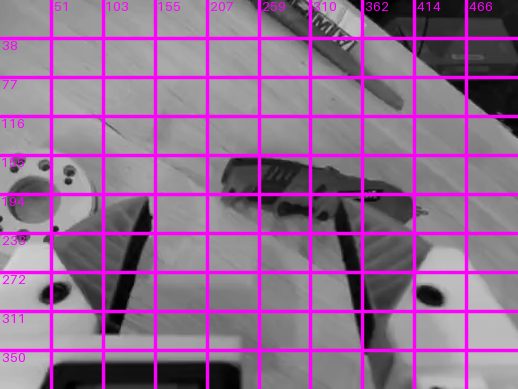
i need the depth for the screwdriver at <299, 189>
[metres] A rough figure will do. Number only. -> 0.35
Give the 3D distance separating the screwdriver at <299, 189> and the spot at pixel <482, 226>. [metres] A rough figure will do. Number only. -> 0.28
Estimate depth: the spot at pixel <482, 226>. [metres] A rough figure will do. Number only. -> 0.50
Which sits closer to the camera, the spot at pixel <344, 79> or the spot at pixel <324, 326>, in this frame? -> spot at pixel <324, 326>
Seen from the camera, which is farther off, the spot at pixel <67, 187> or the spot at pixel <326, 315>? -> spot at pixel <326, 315>
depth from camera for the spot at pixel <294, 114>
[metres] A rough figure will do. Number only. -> 0.43
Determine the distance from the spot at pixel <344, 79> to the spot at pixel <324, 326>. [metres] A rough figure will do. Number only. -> 0.28
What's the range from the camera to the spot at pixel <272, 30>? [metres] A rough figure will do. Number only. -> 0.45
